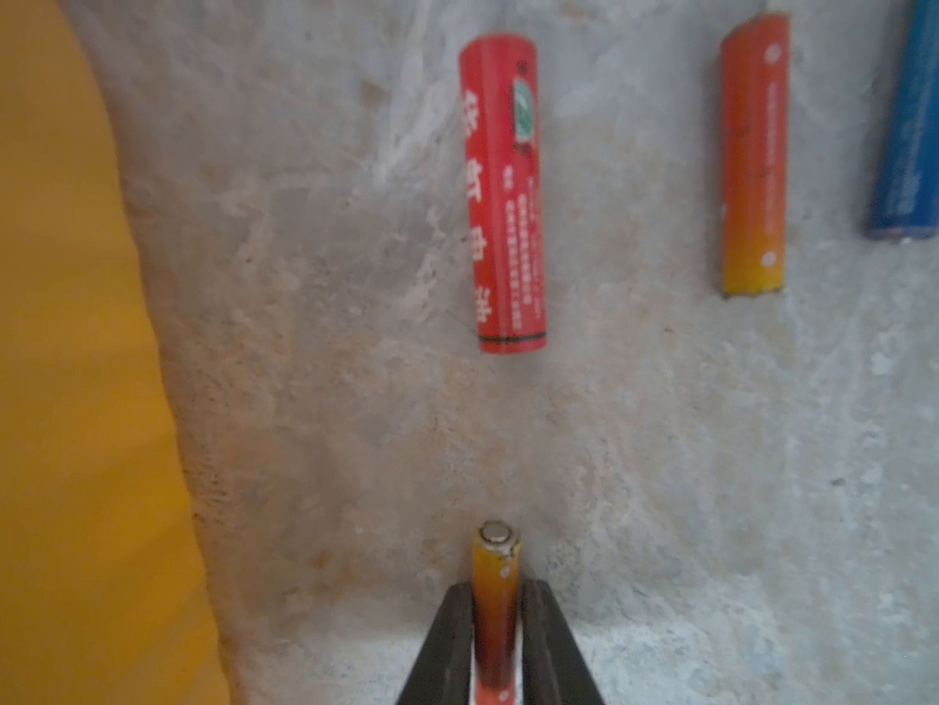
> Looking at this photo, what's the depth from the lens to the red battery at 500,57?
6 cm.
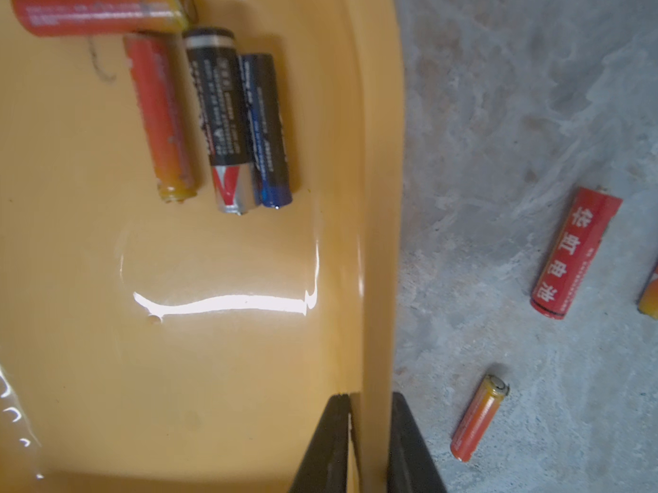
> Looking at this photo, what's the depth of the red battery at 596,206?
12 cm.
